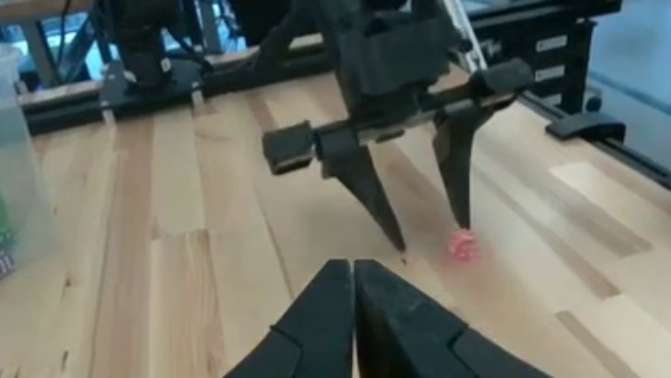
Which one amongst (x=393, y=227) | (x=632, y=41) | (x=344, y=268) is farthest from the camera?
(x=632, y=41)

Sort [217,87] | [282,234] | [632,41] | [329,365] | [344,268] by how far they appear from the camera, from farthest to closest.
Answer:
[632,41] > [217,87] > [282,234] > [344,268] > [329,365]

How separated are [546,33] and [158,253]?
59.9 cm

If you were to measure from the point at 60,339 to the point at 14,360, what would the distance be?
27mm

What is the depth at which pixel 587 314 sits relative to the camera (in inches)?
11.88

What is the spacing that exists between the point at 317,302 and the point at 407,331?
16mm

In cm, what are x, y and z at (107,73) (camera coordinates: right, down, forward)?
(-29.4, -14.8, 68.9)

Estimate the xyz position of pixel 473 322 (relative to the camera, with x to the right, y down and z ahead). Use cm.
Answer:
(7.5, 7.3, 30.5)

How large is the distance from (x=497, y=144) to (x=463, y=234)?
0.14 metres

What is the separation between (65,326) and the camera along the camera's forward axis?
1.113 feet

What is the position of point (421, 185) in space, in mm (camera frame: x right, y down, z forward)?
(66, -3, 436)

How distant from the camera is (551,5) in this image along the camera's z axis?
2.473ft

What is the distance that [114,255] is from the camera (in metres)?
0.40

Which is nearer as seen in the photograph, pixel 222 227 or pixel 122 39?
pixel 222 227

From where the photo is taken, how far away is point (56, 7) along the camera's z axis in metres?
1.70

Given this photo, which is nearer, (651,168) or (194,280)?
(194,280)

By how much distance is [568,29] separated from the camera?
0.76 meters

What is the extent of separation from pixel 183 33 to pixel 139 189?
0.849ft

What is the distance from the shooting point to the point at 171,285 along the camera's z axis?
0.36 meters

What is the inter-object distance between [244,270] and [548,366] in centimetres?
19.3

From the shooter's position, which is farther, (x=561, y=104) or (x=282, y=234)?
(x=561, y=104)

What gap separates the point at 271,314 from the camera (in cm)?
32.9

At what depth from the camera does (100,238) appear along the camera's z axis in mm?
425
